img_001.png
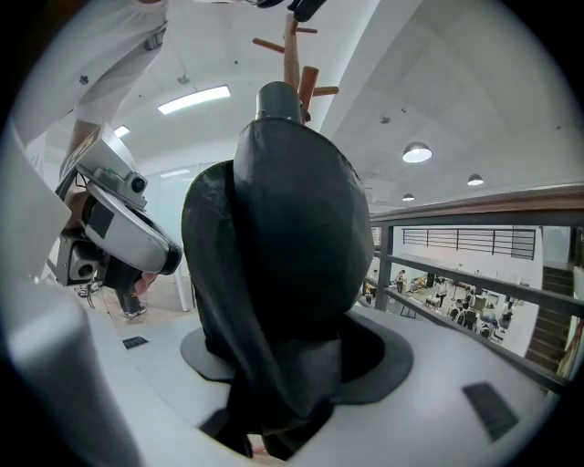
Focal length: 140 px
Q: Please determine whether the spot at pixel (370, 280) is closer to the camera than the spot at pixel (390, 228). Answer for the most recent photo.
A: no
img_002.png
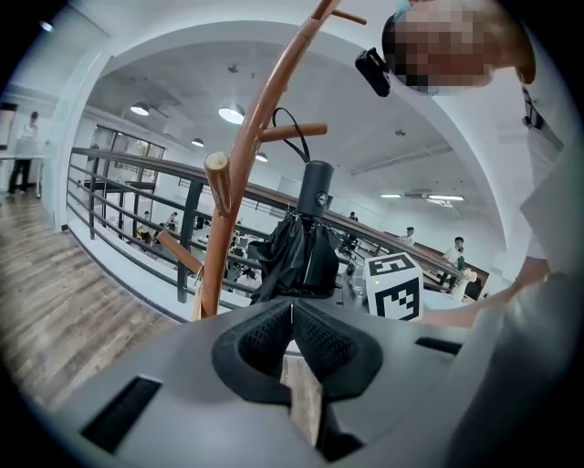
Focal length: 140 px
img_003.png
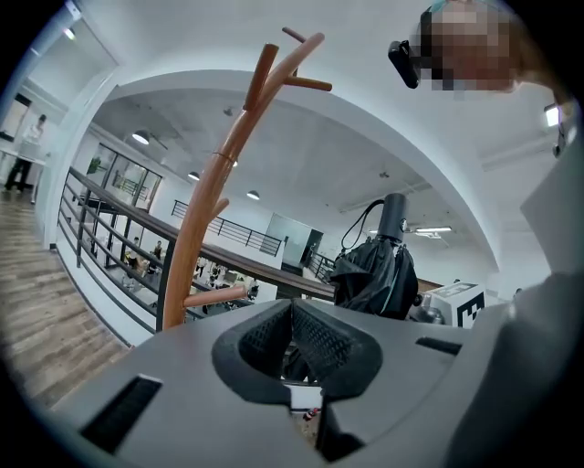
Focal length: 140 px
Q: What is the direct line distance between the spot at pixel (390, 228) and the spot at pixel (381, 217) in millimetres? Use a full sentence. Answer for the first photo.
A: The spot at pixel (390, 228) and the spot at pixel (381, 217) are 95 millimetres apart.
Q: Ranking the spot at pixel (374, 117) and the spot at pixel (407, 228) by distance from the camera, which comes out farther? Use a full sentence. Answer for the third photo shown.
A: Of the spot at pixel (374, 117) and the spot at pixel (407, 228), the more remote from the camera is the spot at pixel (407, 228).
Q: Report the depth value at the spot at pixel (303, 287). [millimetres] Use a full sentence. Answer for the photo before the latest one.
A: The camera depth at the spot at pixel (303, 287) is 158 millimetres.
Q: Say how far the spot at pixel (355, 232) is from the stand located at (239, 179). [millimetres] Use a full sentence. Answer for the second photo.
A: The real-world distance between the spot at pixel (355, 232) and the stand located at (239, 179) is approximately 753 millimetres.
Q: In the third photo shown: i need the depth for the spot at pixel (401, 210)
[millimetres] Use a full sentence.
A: The z-distance from the camera to the spot at pixel (401, 210) is 145 millimetres.
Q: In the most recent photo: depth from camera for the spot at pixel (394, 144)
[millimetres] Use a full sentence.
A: From the look of it, the spot at pixel (394, 144) is 856 millimetres from the camera.
